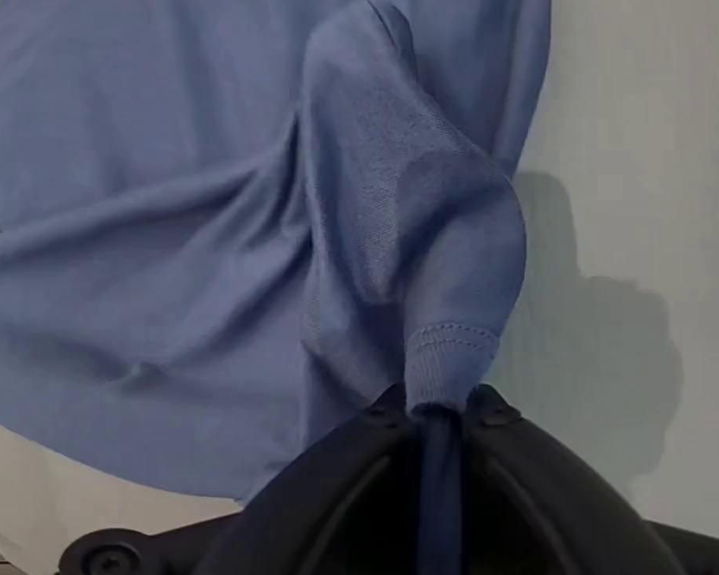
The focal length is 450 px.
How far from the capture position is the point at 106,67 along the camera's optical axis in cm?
21.7

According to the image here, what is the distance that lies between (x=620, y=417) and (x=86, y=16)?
0.369 metres

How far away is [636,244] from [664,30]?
0.361 ft

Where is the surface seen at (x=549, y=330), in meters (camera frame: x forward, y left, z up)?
(0.158, -0.070, -0.018)

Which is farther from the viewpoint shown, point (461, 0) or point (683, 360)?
point (461, 0)

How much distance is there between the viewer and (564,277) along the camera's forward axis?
0.514 ft

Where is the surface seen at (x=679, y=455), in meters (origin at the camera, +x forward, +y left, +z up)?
(0.144, -0.124, -0.076)

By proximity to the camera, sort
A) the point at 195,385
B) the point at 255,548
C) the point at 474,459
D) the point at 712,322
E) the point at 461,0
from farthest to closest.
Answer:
1. the point at 195,385
2. the point at 461,0
3. the point at 712,322
4. the point at 474,459
5. the point at 255,548

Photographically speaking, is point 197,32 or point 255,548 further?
point 197,32

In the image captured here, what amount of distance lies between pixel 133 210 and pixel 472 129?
6.14 inches

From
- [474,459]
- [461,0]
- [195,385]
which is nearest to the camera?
[474,459]

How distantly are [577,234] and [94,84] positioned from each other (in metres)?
0.268

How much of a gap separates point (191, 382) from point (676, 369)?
202 mm

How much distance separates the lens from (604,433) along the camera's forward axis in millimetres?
152

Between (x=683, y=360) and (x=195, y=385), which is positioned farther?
(x=195, y=385)

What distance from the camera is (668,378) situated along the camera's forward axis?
0.476ft

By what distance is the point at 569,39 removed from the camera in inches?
6.35

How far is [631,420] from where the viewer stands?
14.9 centimetres

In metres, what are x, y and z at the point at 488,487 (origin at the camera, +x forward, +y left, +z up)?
(0.078, -0.022, -0.039)

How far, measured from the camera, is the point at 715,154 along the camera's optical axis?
0.466 feet

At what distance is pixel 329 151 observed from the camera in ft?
0.510

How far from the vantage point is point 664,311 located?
0.146 meters

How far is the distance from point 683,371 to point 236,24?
261mm
